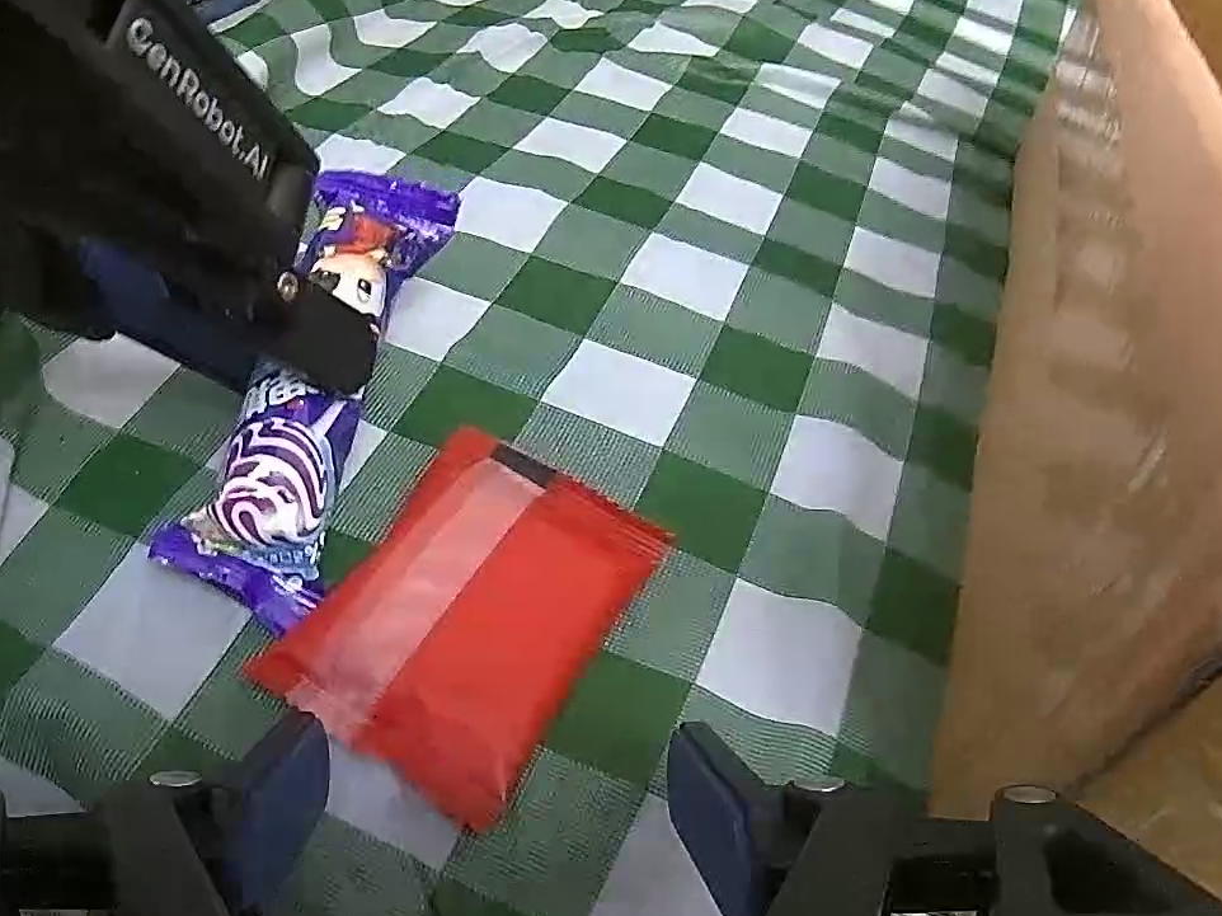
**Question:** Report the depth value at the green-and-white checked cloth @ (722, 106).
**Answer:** 360 mm.

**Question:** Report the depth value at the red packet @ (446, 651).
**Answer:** 191 mm.

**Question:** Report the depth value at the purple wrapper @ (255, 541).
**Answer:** 193 mm.

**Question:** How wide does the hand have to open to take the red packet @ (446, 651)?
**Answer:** 51 mm.

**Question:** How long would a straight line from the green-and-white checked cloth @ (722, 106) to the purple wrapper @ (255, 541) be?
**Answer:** 281 mm.

